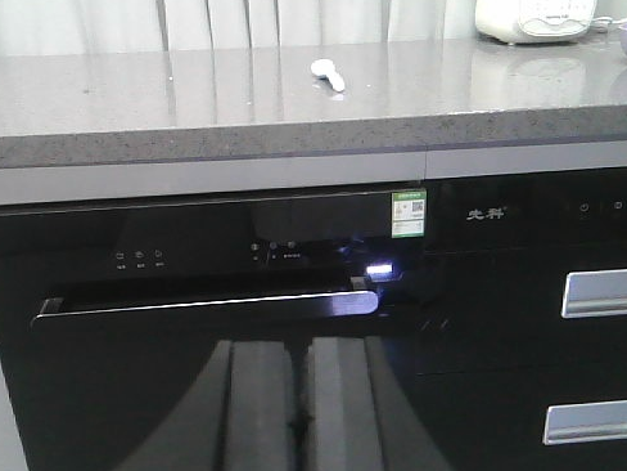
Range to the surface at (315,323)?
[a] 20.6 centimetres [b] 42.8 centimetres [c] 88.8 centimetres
[c] 88.8 centimetres

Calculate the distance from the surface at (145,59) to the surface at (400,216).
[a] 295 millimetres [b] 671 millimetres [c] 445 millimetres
[b] 671 millimetres

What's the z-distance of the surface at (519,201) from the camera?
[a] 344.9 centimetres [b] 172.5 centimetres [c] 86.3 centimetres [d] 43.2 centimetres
[c] 86.3 centimetres

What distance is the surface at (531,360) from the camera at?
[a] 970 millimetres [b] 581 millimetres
[a] 970 millimetres

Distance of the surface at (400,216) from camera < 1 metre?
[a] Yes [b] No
[a] Yes

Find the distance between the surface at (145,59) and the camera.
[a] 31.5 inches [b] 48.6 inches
[b] 48.6 inches

